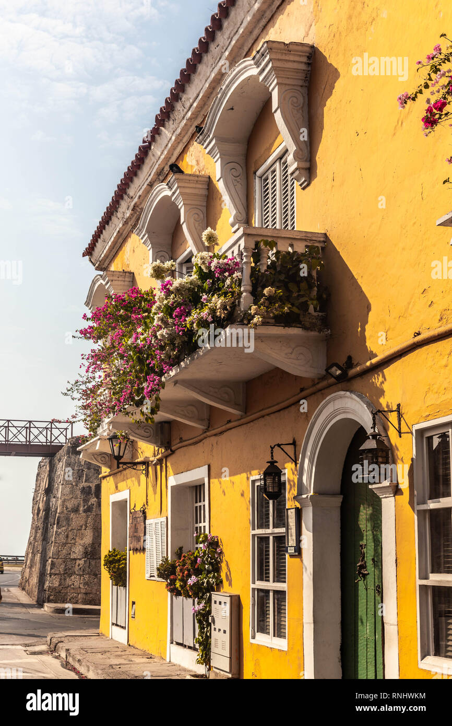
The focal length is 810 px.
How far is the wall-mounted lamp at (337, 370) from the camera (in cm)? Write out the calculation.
Edge pixels: (325, 372), (352, 360)
True size ≈ 24.8 cm
Size in pixels = √((352 − 325)² + (372 − 360)²) = 30 px
Depth = focal length × true size / size in pixels = 810 × 24.8 / 30 = 669.6 cm
